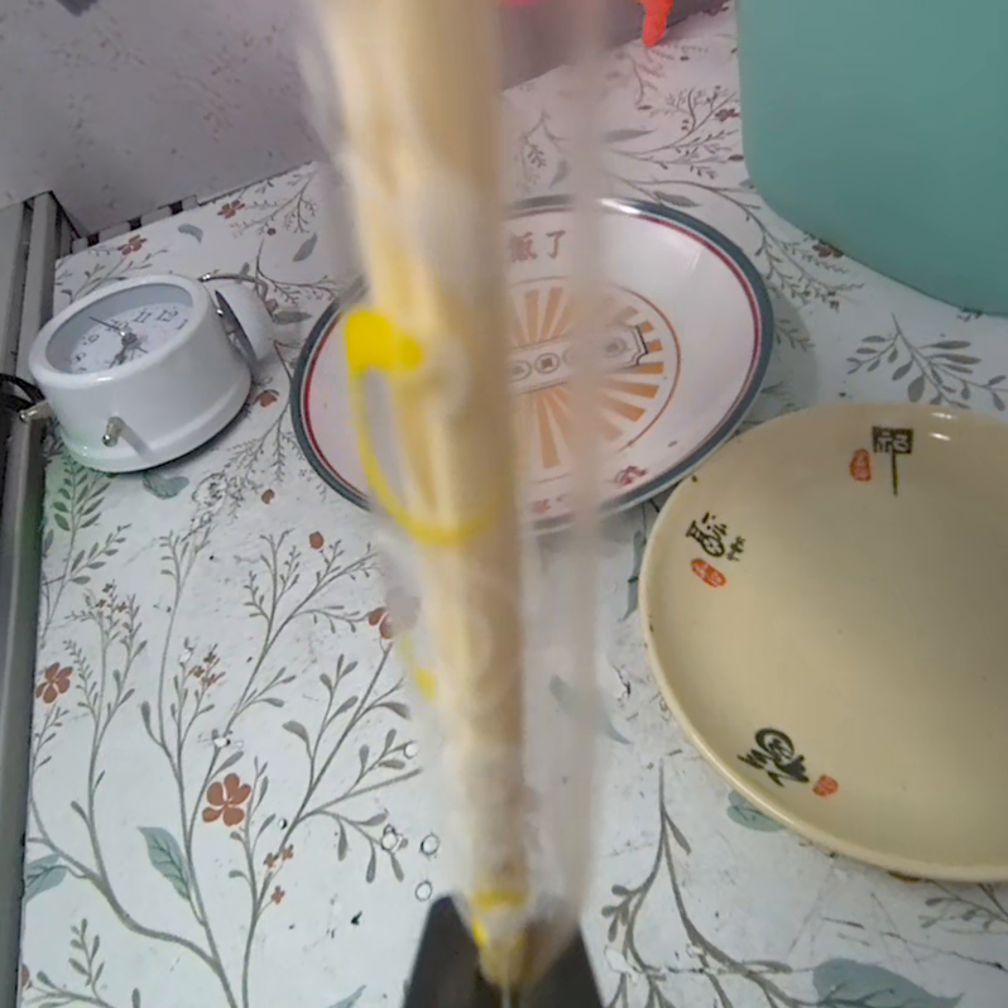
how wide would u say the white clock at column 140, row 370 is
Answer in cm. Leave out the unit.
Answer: 10.1
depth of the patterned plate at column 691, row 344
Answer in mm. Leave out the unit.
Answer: 352
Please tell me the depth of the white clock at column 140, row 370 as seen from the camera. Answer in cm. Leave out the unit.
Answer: 35.0
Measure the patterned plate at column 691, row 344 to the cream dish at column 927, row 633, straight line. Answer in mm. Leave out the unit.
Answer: 144
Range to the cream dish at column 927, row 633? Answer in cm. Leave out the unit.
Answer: 25.6
